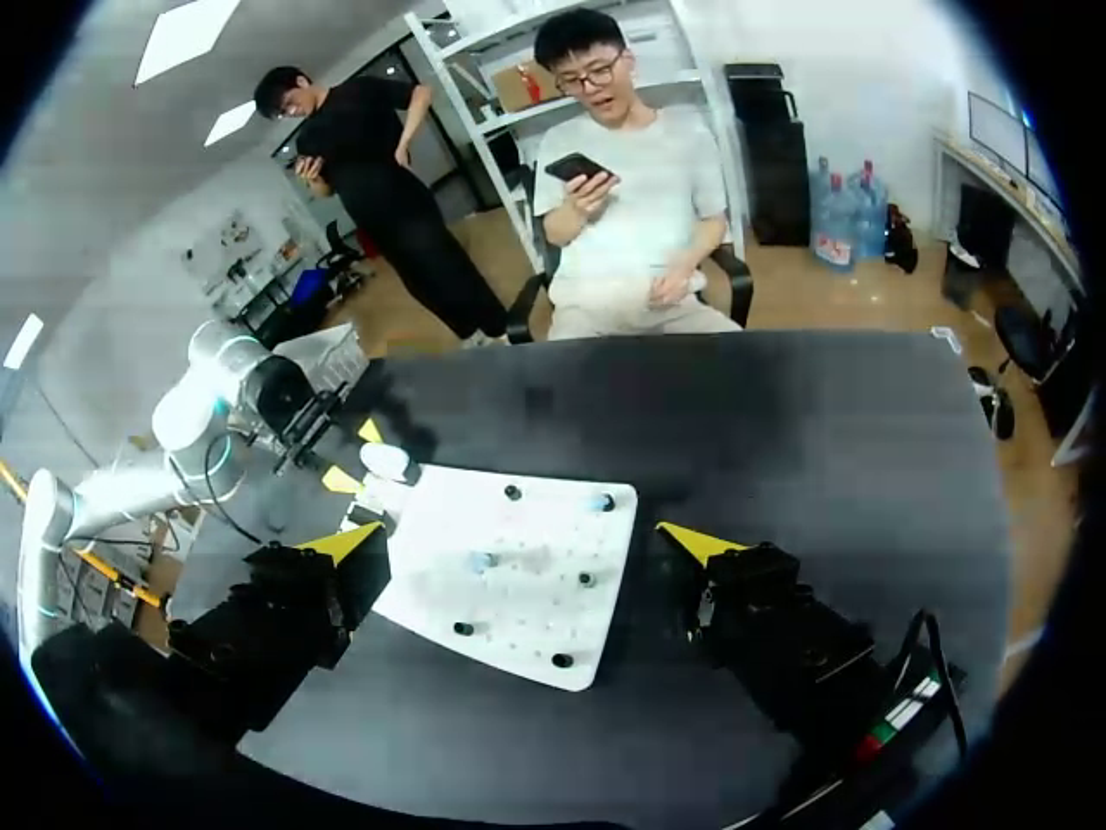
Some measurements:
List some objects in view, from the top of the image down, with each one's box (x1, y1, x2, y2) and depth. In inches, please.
1. black office chair: [506, 168, 753, 344], 27.1 in
2. black office chair: [316, 221, 365, 299], 137.0 in
3. white pegboard: [373, 465, 638, 692], 10.0 in

